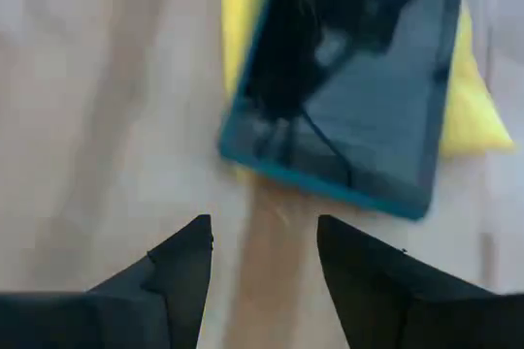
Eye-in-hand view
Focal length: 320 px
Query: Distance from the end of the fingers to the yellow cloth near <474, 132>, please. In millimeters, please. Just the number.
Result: 153
